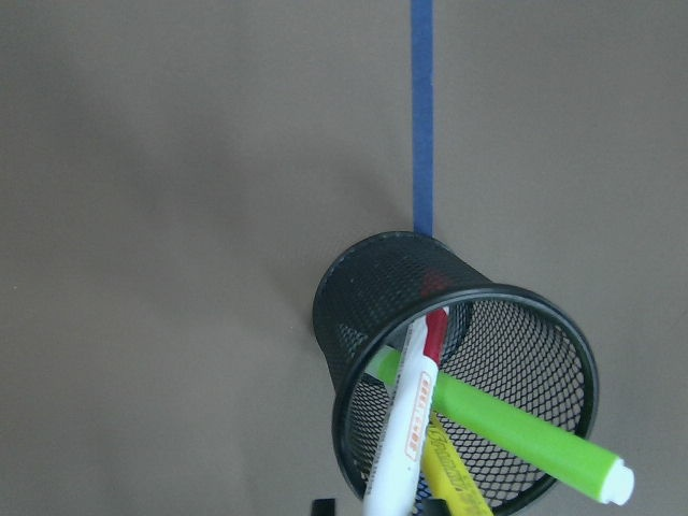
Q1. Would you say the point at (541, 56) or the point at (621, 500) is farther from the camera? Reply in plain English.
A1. The point at (541, 56) sits farther back.

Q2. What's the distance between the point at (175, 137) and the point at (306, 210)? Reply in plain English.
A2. 6.5 cm or so.

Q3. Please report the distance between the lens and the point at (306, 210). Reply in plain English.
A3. I'd estimate 23.1 cm.

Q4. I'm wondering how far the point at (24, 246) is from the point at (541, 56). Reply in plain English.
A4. Best guess: 24.6 cm.

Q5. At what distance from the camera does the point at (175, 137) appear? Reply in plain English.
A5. 21.3 cm from the camera.

